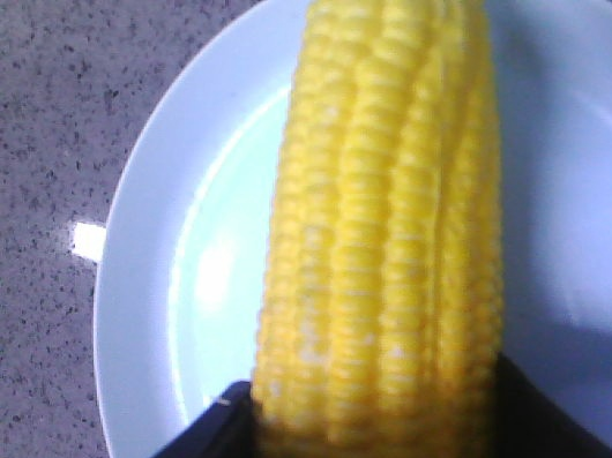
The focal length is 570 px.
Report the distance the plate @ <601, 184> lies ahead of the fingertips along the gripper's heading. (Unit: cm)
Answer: Approx. 2.2 cm.
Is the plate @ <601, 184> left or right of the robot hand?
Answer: right
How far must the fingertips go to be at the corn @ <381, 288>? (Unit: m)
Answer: The corn @ <381, 288> is 0.036 m away.
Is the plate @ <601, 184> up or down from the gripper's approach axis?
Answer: It's up.
